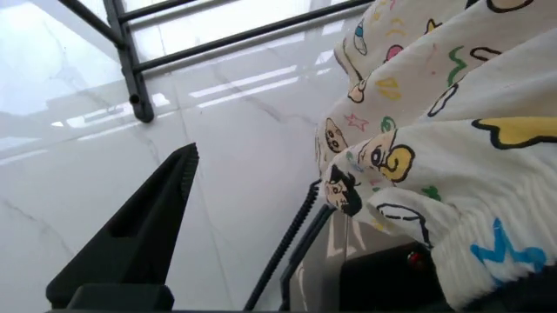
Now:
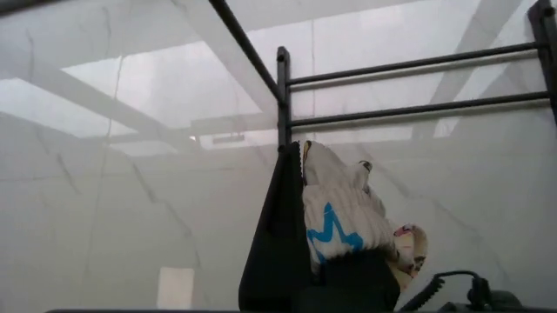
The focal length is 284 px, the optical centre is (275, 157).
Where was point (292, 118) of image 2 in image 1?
[140, 61]
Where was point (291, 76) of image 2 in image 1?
[126, 10]
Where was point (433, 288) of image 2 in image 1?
[312, 198]
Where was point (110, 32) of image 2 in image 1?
out of view
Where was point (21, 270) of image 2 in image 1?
out of view
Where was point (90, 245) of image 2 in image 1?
out of view
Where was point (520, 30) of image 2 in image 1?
out of view
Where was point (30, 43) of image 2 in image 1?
out of view
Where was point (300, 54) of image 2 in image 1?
out of view
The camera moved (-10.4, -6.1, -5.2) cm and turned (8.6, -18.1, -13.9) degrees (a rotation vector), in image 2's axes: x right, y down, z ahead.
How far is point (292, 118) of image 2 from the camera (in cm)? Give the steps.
Match in image 1: (140, 61)
Lens distortion: small
Without the rotation = (140, 61) rotated by (-8.6, 18.1, 13.9) degrees = (259, 96)
Parallax in x = 259 − 292 = -33 px
Pixels from centre = 259 − 275 = -16 px
Depth = (focal length × move right − pixels from centre × move ahead) / parallax = (284 × (-10.4) − (-16) × (-5.2)) / (-33) = (-2953.6 − 83.2) / (-33) = -3036.8 / (-33) = 92.0 cm
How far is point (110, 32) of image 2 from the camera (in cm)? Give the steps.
Match in image 1: out of view, so can't triangulate
Depth by eye ≈ 126.5 cm
